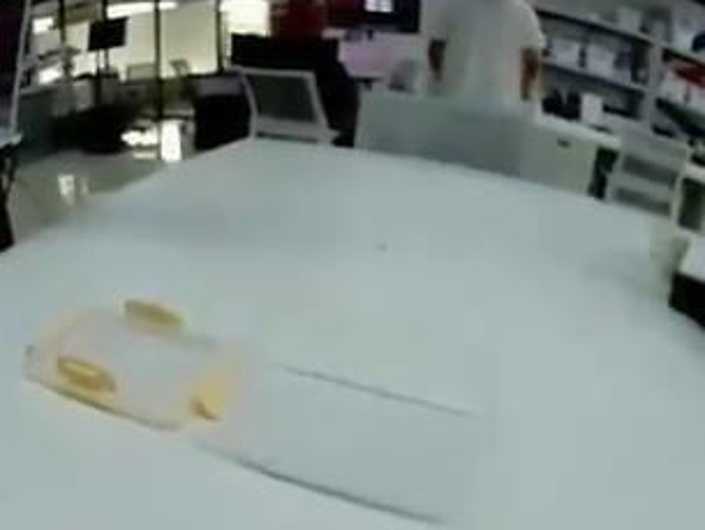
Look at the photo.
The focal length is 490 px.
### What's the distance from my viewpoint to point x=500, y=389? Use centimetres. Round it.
Around 40 centimetres

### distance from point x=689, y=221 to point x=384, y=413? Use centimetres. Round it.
Around 343 centimetres

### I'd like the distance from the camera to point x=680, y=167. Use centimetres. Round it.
Around 266 centimetres

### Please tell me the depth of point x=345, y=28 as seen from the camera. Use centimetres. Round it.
Around 330 centimetres

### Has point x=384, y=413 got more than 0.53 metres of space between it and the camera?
Nope

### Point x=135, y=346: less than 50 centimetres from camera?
Yep

